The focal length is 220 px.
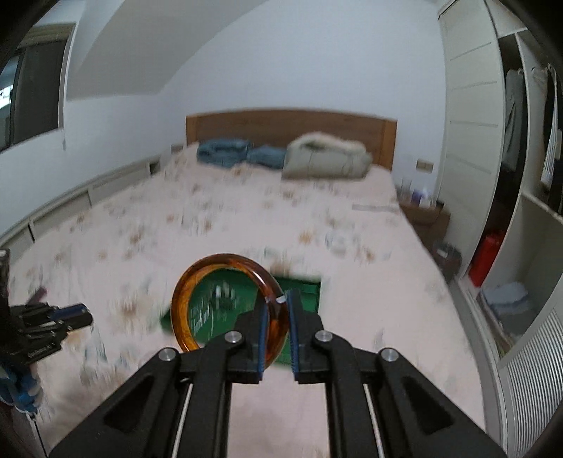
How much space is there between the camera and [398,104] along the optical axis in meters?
1.280

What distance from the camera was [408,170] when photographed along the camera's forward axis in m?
1.515

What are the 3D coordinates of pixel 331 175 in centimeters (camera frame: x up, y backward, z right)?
(36.3, -122.7, 31.0)

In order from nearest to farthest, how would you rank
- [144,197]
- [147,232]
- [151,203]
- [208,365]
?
[208,365]
[147,232]
[151,203]
[144,197]

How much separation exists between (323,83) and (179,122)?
1.419 m

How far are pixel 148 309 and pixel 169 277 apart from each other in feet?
0.383

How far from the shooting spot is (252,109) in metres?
1.595

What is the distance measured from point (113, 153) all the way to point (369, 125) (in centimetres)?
221.0

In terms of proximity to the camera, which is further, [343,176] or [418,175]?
[418,175]

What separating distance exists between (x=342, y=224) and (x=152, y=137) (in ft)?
7.129

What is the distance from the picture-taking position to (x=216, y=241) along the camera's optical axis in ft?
2.247

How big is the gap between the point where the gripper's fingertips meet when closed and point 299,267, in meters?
0.452

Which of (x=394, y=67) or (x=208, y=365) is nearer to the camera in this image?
(x=208, y=365)

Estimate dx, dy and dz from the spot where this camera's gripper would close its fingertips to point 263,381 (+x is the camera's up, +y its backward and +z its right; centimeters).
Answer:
(-20.2, -17.1, -2.7)

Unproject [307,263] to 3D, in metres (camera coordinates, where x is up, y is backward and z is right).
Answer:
(-0.073, -0.594, 0.078)

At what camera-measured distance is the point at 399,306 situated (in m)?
0.434

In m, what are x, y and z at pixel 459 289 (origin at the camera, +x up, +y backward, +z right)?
(-0.337, -1.005, 1.160)

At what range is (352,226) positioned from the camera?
804 millimetres

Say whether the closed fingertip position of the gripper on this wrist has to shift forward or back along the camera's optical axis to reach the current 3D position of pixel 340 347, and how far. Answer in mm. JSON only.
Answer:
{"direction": "back", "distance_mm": 58}

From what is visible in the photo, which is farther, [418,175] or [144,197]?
[418,175]

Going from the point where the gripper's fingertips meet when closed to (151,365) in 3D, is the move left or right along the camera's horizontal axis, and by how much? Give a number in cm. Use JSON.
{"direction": "left", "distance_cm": 4.5}

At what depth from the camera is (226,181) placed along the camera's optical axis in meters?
1.316

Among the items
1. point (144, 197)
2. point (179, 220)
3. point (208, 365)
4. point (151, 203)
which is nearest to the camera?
point (208, 365)

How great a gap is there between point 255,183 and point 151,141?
1.524 m

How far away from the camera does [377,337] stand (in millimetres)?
365

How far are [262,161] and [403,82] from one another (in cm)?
133.2

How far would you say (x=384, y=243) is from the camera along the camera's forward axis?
0.689m
